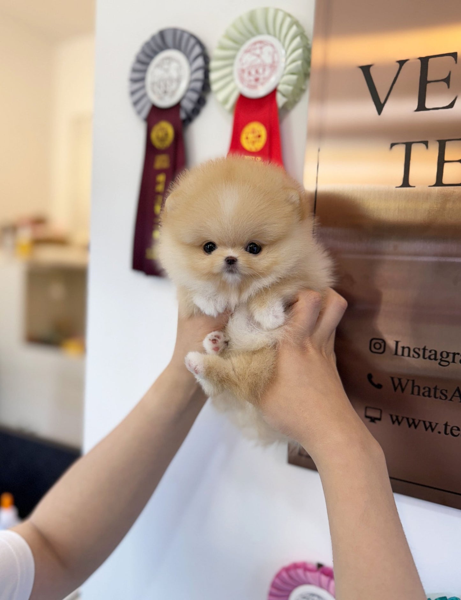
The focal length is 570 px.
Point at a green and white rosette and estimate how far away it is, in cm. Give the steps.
Pixel: (262, 62)
Edges: (212, 89), (304, 32)
Span in pixels = √((304 - 212)² + (89 - 32)²) = 108 px
True span ≈ 10.7 cm
Distance from the camera = focal length · true span / span in pixels = 570 · 10.7 / 108 = 56.5 cm
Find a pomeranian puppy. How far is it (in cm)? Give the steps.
Pixel: (240, 274)
Edges: (235, 156), (247, 435)
Span in pixels = √((247 - 235)² + (435 - 156)²) = 279 px
True span ≈ 23.6 cm
Distance from the camera = focal length · true span / span in pixels = 570 · 23.6 / 279 = 48.2 cm
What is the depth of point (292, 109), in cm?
56.9
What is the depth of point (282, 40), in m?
0.549
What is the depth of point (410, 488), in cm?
51.9
